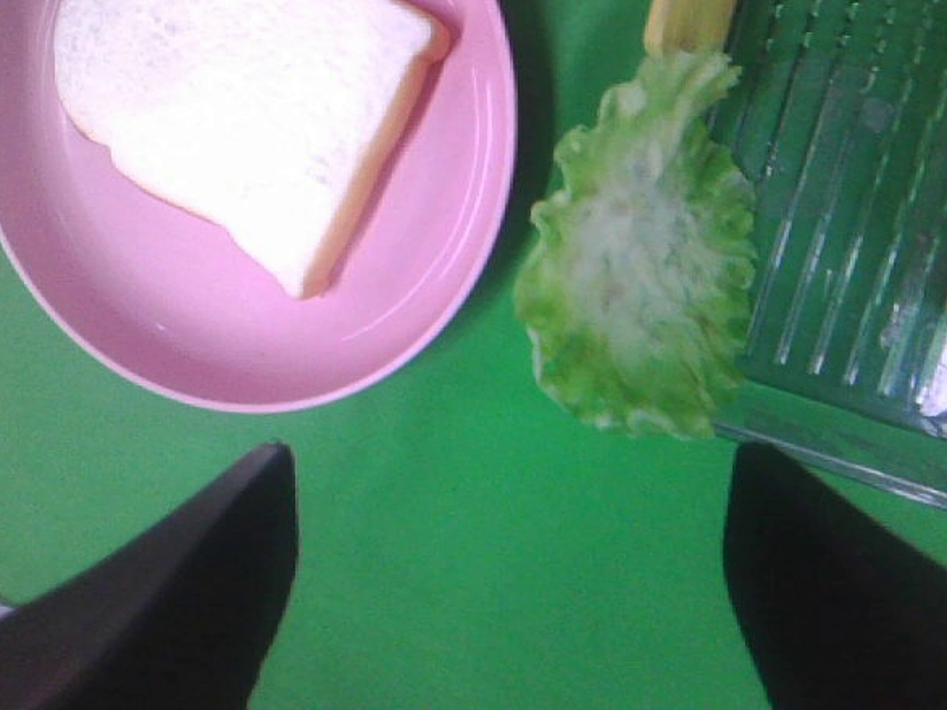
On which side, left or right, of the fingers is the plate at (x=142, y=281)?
For the plate at (x=142, y=281), it's left.
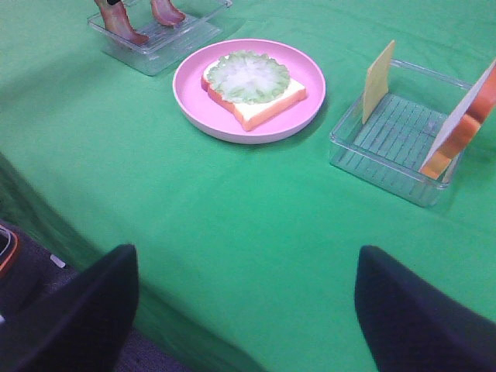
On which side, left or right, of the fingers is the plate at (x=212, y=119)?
For the plate at (x=212, y=119), it's left.
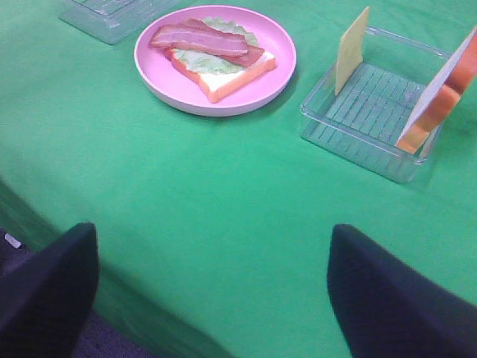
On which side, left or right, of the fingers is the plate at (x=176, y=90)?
For the plate at (x=176, y=90), it's left.
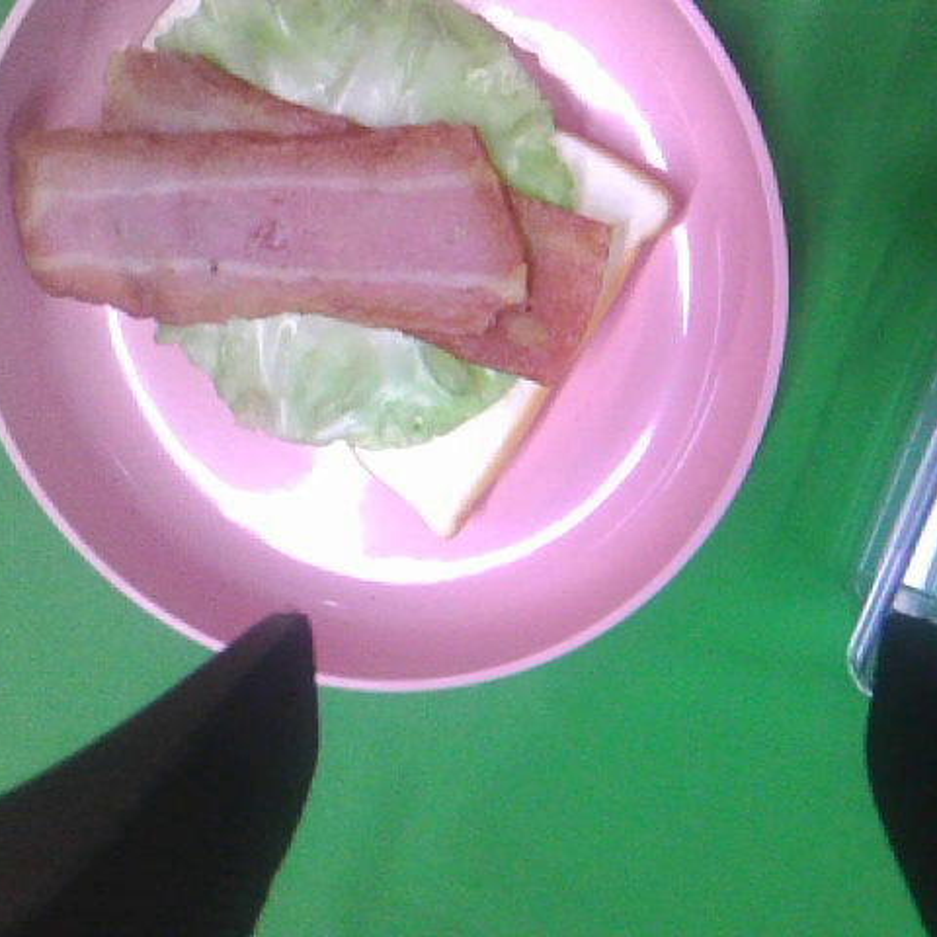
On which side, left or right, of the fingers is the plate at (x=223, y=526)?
For the plate at (x=223, y=526), it's left.
